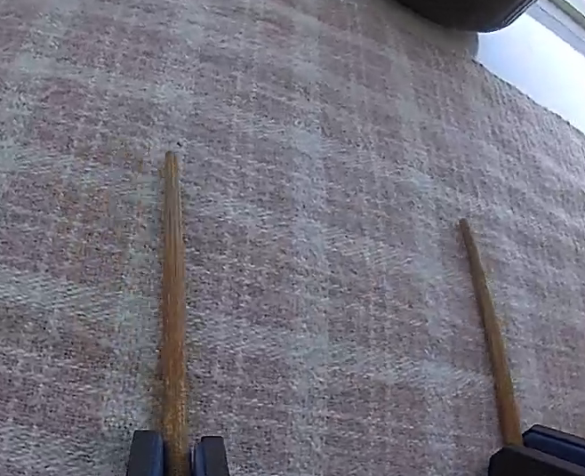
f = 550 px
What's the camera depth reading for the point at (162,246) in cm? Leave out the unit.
14.6
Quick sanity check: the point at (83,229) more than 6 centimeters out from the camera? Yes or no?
Yes.
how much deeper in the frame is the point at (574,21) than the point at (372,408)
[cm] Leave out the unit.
34.4
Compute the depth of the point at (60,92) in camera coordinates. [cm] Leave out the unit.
15.6
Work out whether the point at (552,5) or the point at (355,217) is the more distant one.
point at (552,5)
